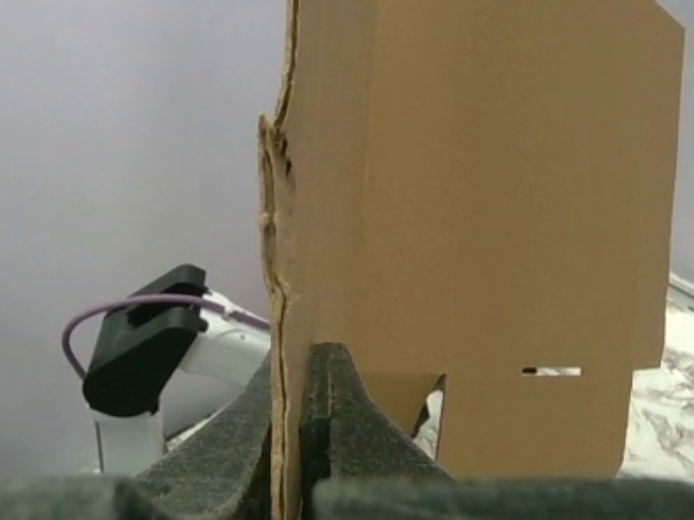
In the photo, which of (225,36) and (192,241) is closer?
(225,36)

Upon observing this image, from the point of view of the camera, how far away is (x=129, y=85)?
0.838 m

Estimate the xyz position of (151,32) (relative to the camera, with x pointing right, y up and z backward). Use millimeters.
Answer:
(-233, 272, -822)

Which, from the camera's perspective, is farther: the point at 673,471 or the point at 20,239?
the point at 20,239

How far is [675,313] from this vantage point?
92.8cm

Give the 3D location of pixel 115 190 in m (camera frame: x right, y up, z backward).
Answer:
(-0.299, 0.090, -0.889)

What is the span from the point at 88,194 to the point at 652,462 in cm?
74.5

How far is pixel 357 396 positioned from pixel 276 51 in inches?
33.57

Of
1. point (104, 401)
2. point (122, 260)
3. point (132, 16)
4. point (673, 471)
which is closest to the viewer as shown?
point (104, 401)

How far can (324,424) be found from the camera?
9.4 centimetres

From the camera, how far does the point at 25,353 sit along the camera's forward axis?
0.934 meters

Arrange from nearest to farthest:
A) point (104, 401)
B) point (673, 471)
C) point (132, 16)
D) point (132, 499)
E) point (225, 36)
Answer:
point (132, 499), point (104, 401), point (673, 471), point (132, 16), point (225, 36)

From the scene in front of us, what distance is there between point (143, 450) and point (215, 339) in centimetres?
16.1

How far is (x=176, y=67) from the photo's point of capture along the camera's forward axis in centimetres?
85.3

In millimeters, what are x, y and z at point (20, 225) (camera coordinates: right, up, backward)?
(-408, 43, -856)

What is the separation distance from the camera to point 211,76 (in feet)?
2.880

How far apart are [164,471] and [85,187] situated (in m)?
0.858

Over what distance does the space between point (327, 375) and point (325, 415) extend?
0.020m

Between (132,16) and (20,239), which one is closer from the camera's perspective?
(132,16)

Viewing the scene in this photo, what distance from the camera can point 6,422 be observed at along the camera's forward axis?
96.6 cm

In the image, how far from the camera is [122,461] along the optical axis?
666 mm

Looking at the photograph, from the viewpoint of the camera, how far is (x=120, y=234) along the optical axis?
918 millimetres
